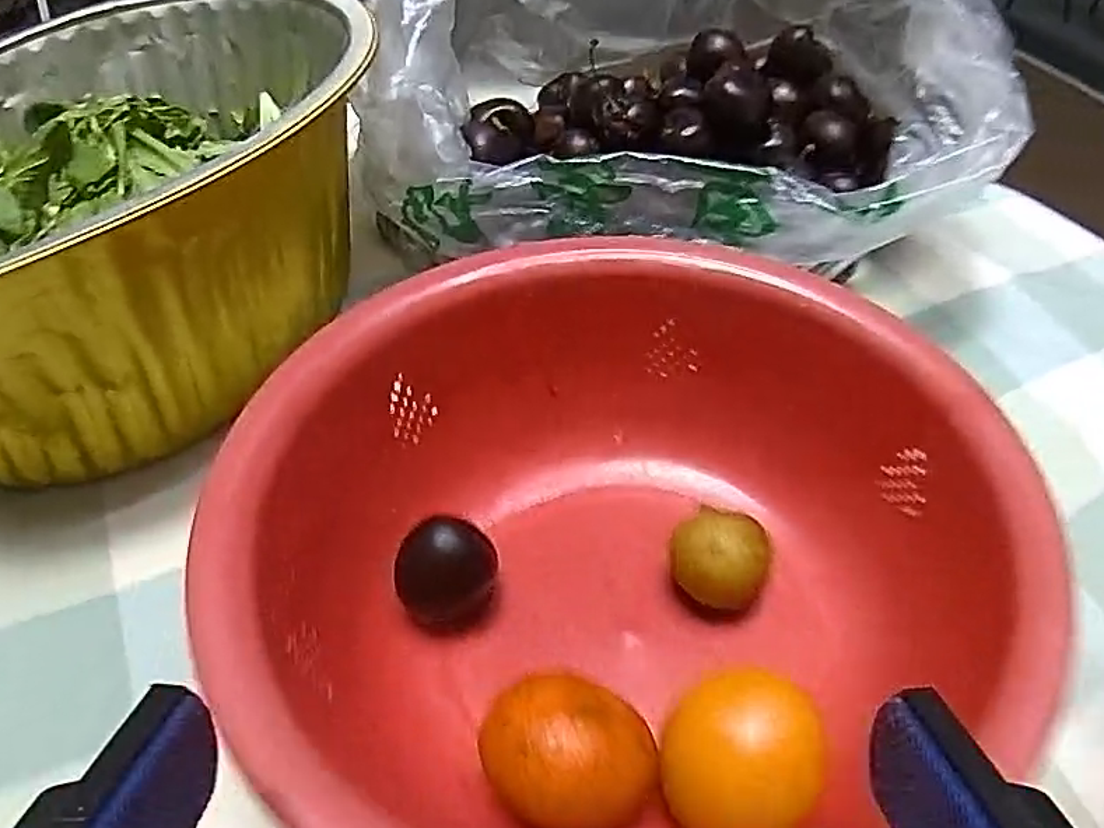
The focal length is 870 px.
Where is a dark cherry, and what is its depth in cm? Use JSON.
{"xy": [445, 562], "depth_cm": 21.1}
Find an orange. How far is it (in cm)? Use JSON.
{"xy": [742, 739], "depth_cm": 16.9}
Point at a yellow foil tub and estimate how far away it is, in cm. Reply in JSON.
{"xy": [88, 354], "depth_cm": 22.2}
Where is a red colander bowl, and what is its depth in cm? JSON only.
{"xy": [563, 399], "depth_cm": 25.9}
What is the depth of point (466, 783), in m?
0.190
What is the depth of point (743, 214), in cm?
27.1
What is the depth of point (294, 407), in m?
0.206
